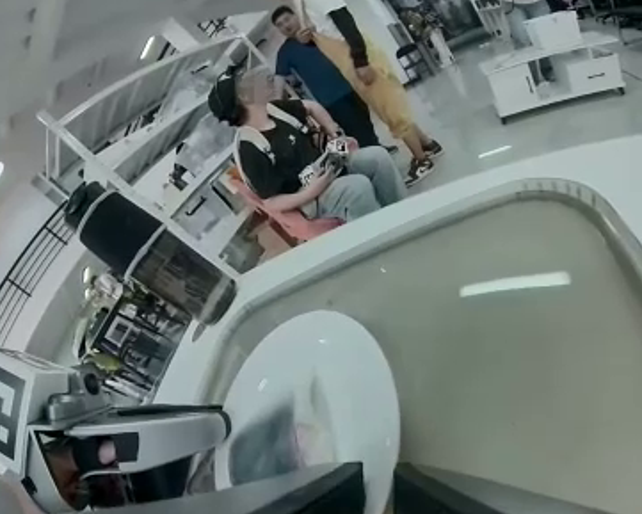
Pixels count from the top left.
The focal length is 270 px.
whats closer to the camera the spot at x=532, y=322 or the spot at x=260, y=175 spot at x=532, y=322
What depth would a depth sensor at the camera report for the spot at x=297, y=228? Report lengths in cm. 159.4
Can you estimate how far the spot at x=358, y=166 is from the spot at x=297, y=228? Report lengths in cm. 50.4
Compute the norm of the vector from the spot at x=532, y=322 to the spot at x=493, y=463. Report lengths in cm. 6.6
Need depth of the spot at x=532, y=210 from the camera. Report lengths in cm. 14.0
Say the depth of the spot at x=358, y=166. Report lengths in cm. 128.5
Guess how far the spot at x=493, y=463 is from the lens. Report lengths in cm. 6.8
